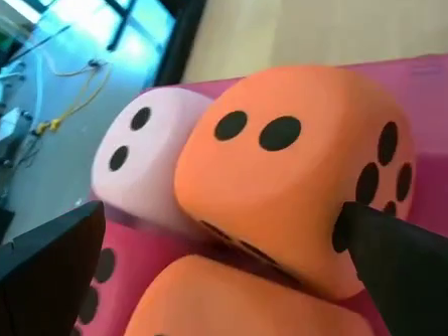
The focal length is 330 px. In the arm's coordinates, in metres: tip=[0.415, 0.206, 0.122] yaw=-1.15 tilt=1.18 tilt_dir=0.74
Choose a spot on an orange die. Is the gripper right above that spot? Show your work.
Orange die: pixel (207, 300)
Where the gripper would land: (225, 220)
Gap right in the picture: about -0.018 m
Gap up in the picture: about -0.020 m
Picture right, in the arm's axes = (cos(yaw), sin(yaw)) = (cos(-1.15), sin(-1.15)) = (0.408, -0.913)
Picture up, in the arm's axes = (-sin(yaw), cos(yaw)) = (0.913, 0.408)
Move = gap right * picture right + gap up * picture up = -0.018 * (0.408, -0.913) + (-0.020) * (0.913, 0.408) = (-0.026, 0.008) m
Target = tip + move = (0.415, 0.206) + (-0.026, 0.008) = (0.389, 0.214) m
Length of the move = sqrt((-0.026)^2 + 0.008^2) = 0.027 m
Lined up (within 0.02 m)? 0.027 >= 0.02, so no
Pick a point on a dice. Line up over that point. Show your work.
Dice: pixel (299, 147)
Where the gripper would land: (225, 220)
Gap right in the picture: about 0.032 m
Gap up in the picture: about 0.017 m
Picture right, in the arm's axes = (cos(yaw), sin(yaw)) = (cos(-1.15), sin(-1.15)) = (0.408, -0.913)
Picture up, in the arm's axes = (-sin(yaw), cos(yaw)) = (0.913, 0.408)
Move = gap right * picture right + gap up * picture up = 0.032 * (0.408, -0.913) + 0.017 * (0.913, 0.408) = (0.029, -0.022) m
Target = tip + move = (0.415, 0.206) + (0.029, -0.022) = (0.444, 0.184) m
Length of the move = sqrt(0.029^2 + (-0.022)^2) = 0.036 m
Lined up before the move (within 0.02 m)? 0.036 >= 0.02, so no
